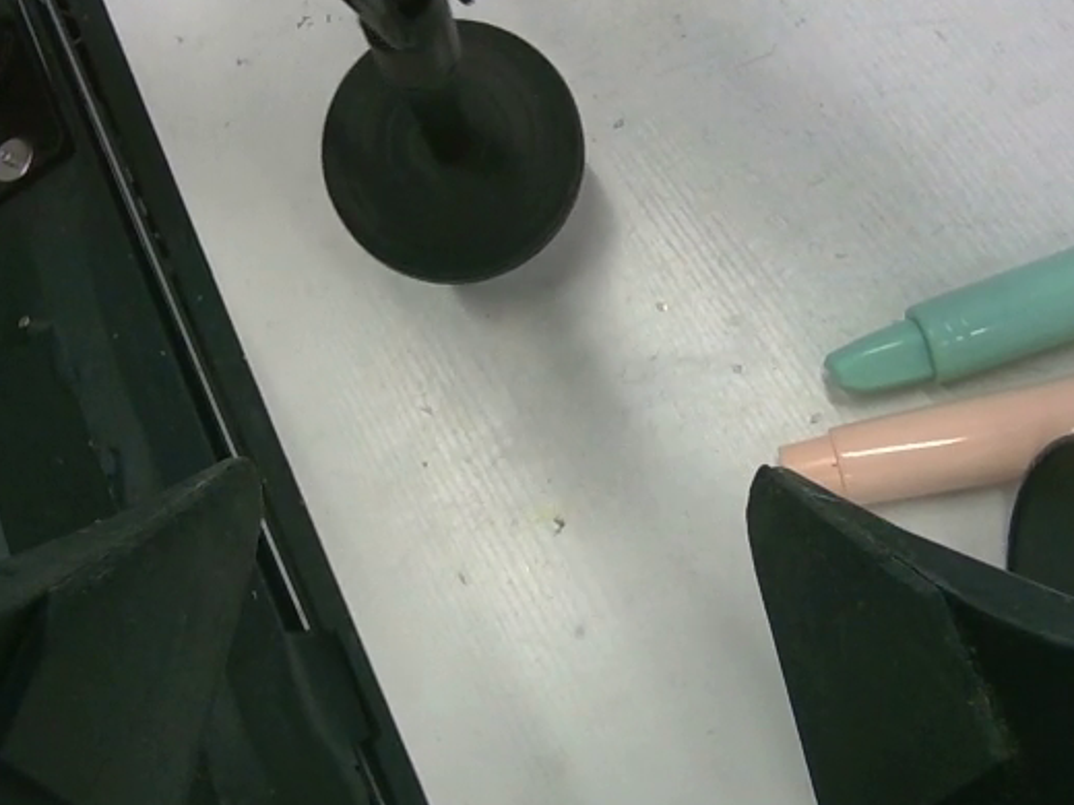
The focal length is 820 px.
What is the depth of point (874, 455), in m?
0.296
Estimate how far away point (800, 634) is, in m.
0.124
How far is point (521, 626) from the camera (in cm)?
34.9
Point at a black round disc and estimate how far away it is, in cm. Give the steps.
Location: (465, 219)
Edges: (331, 198), (578, 116)
Apparent size = sqrt((578 - 331)^2 + (198 - 116)^2) = 260 px
True size ≈ 10.8 cm
Distance from the camera = focal length * true size / apparent size = 820 * 10.8 / 260 = 34.1 cm
